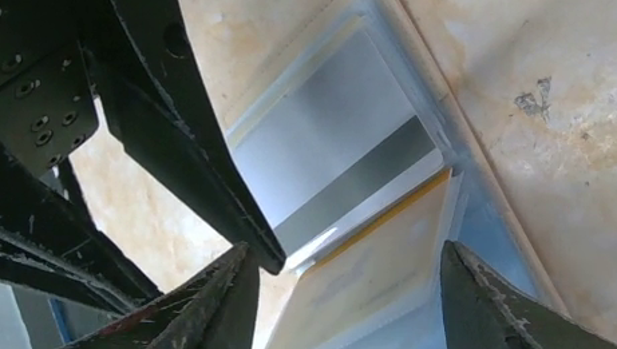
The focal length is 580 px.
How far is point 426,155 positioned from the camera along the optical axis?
7.57 inches

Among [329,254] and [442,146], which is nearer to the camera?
[442,146]

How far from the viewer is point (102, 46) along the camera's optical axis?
16.3 cm

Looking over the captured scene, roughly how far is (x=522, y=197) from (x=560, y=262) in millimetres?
23

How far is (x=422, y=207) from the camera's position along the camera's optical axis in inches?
7.44

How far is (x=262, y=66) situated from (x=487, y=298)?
0.567 ft

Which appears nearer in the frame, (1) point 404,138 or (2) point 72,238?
(2) point 72,238

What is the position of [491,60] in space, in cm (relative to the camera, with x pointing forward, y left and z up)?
(17.8, -5.8, 3.6)

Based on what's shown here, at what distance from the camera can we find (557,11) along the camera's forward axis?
0.162 m

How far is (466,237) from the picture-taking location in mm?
187

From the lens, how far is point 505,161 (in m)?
0.178

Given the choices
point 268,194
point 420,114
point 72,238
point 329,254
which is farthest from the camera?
point 268,194

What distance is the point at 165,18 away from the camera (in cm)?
15.5

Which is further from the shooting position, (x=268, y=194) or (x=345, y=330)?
(x=268, y=194)

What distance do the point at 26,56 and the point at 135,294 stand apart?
68 mm

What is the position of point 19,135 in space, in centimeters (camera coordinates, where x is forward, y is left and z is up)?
(17.2, 8.2, 1.1)

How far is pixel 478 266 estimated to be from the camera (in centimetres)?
12.3

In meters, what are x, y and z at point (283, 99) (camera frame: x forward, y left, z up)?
(0.238, 0.010, 0.030)

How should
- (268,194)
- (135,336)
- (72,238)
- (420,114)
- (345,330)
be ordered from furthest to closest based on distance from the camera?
(268,194) > (420,114) > (345,330) > (72,238) > (135,336)

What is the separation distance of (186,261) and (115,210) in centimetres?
7.2

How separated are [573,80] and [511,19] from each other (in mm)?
28

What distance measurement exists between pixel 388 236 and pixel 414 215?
1.2 cm

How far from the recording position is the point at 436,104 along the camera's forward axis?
0.627ft
